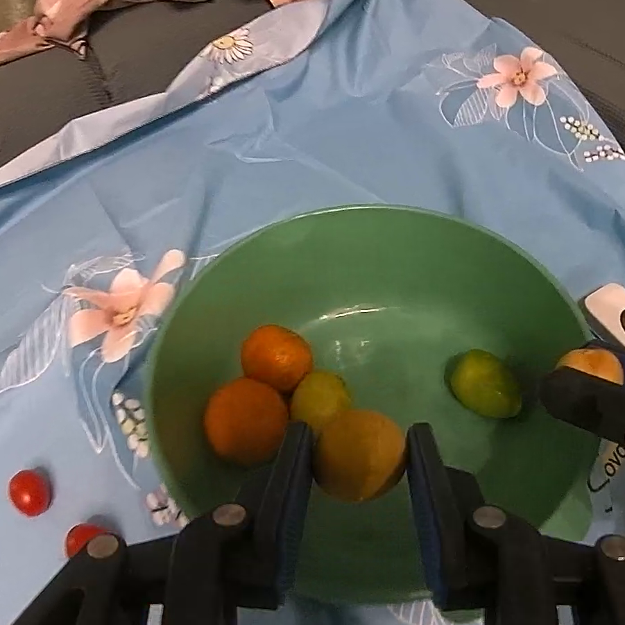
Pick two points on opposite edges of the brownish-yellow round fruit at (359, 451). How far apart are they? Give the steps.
Real span ~ 2.5 cm
Endpoints: (359, 409), (359, 501)
Span in pixels = 501 - 409 = 92 px
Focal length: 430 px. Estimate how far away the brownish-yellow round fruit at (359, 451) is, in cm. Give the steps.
Depth = focal length * real span / span in pixels = 430 * 2.5 / 92 = 11.7 cm
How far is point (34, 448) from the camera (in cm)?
21.2
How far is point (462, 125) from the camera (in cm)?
49.5
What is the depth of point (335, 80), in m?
0.519
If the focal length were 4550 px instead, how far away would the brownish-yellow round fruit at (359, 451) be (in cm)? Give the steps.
Depth = focal length * real span / span in pixels = 4550 * 2.5 / 92 = 123.6 cm
